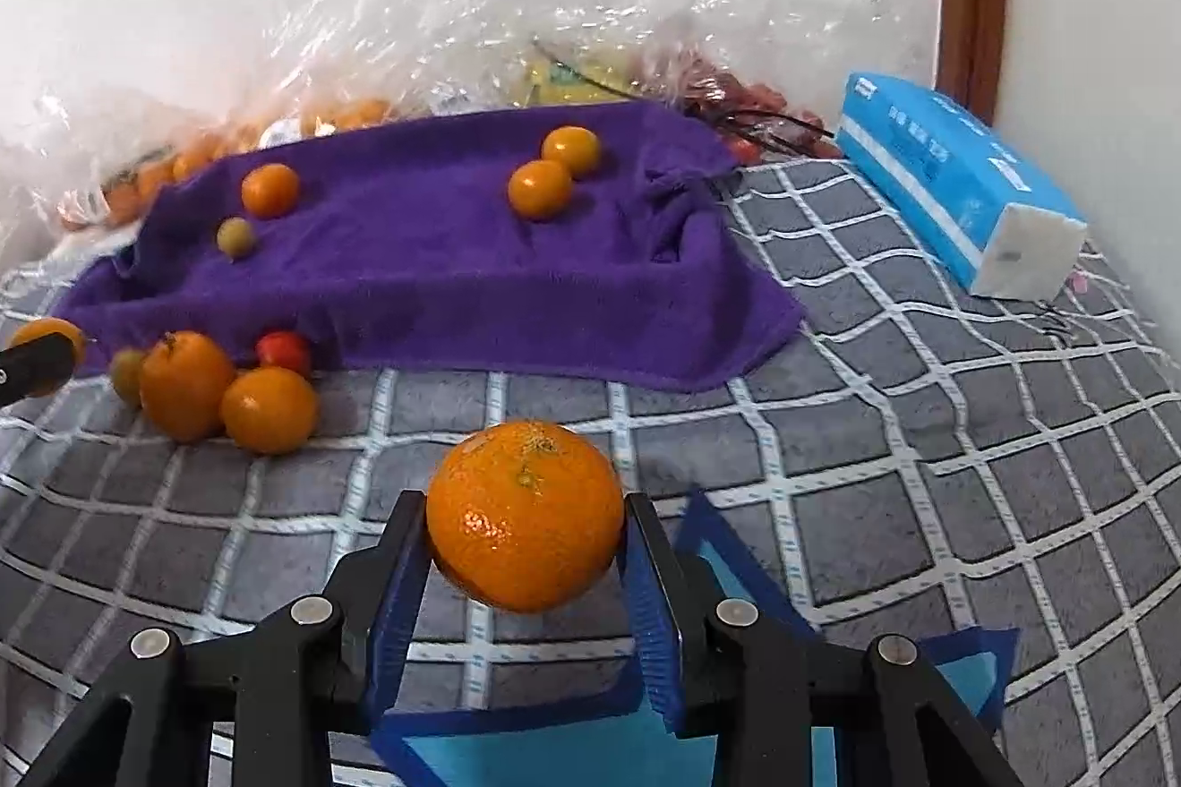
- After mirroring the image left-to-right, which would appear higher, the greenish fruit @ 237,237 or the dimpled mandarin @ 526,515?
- The greenish fruit
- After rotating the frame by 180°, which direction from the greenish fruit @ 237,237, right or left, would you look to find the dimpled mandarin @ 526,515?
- Left
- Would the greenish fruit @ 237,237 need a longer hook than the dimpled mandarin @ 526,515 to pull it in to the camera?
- Yes
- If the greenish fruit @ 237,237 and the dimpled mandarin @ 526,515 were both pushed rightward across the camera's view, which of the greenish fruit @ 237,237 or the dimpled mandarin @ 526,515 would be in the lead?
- The dimpled mandarin
